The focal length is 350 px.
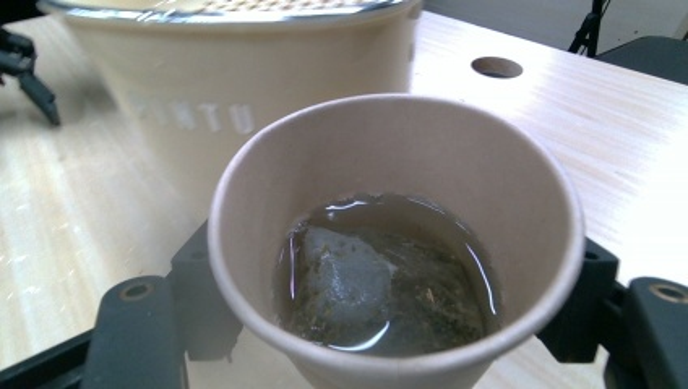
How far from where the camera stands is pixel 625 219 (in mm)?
208

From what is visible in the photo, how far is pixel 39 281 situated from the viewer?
0.621ft

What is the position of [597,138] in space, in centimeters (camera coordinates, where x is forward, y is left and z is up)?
(26.4, -19.2, 4.2)

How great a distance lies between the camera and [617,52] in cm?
86.9

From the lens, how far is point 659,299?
2.45 inches

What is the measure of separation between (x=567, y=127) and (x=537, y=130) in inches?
0.97

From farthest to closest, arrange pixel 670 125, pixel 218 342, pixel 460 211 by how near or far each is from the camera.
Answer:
pixel 670 125 > pixel 460 211 > pixel 218 342

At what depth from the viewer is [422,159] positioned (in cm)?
10.5

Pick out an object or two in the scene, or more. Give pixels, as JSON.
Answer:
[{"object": "soaked tea bag", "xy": [349, 281]}, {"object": "cup", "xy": [398, 243]}, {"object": "container", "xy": [244, 98]}]

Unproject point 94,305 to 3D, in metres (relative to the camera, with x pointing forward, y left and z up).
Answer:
(0.178, 0.126, -0.057)

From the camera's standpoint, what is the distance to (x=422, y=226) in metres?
0.113

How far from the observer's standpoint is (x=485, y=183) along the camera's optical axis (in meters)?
0.092

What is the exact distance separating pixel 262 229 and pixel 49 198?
230 millimetres

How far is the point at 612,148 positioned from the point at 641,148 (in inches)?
0.80

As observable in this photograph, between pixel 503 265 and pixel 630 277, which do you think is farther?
pixel 630 277

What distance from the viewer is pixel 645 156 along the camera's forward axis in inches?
9.73

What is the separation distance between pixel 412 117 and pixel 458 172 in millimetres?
20

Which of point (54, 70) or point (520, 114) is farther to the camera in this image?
point (54, 70)
